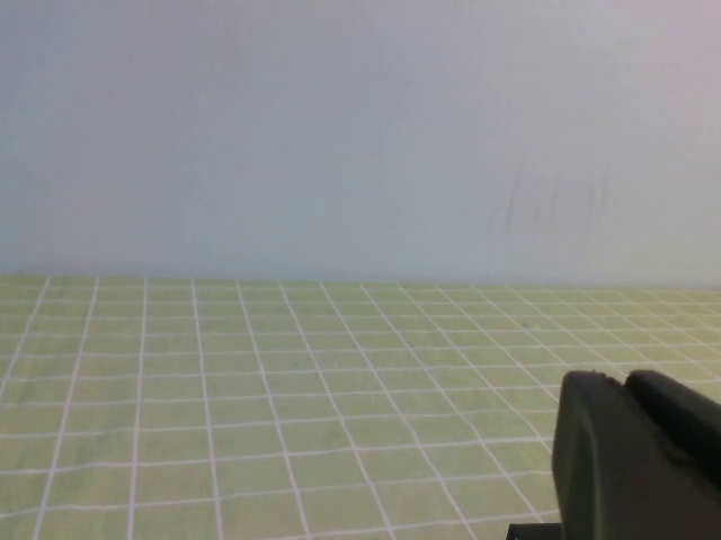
Question: What depth would a depth sensor at the camera report for the surface at (x=79, y=136)? In mm, please.
Answer: approx. 674 mm

Question: Taking the surface at (x=76, y=32) as the closer one, how much farther is the surface at (x=439, y=244)? In mm, please.
Answer: approx. 186 mm

Question: Can you see whether the surface at (x=525, y=84) or the surface at (x=535, y=478) is farther from the camera?
Answer: the surface at (x=525, y=84)

